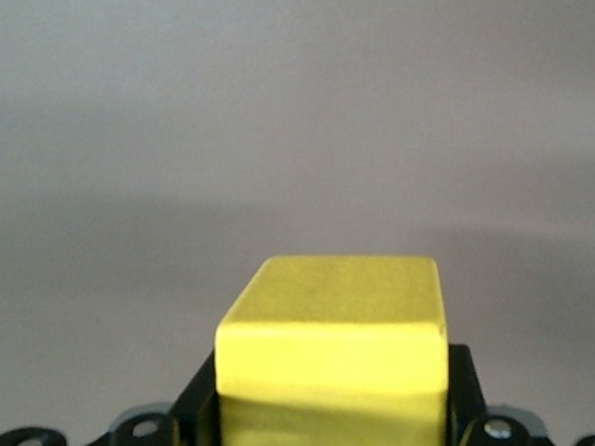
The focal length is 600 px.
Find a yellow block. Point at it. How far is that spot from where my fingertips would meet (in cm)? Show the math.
Where the fingertips would meet: pixel (345, 377), depth ≈ 16.4 cm
Yellow block: pixel (330, 343), depth ≈ 13.6 cm
Forward = object depth − fingertip depth = 13.6 − 16.4 = -2.8 cm
Right of the fingertips ≈ -0.1 cm
Down from the fingertips ≈ -1.8 cm
Distance = √(forward² + right² + down²) = √((-2.8)² + (-0.1)² + (-1.8)²) = 3.3 cm
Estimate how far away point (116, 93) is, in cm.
32.6
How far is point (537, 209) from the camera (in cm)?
32.3
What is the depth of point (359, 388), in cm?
13.5
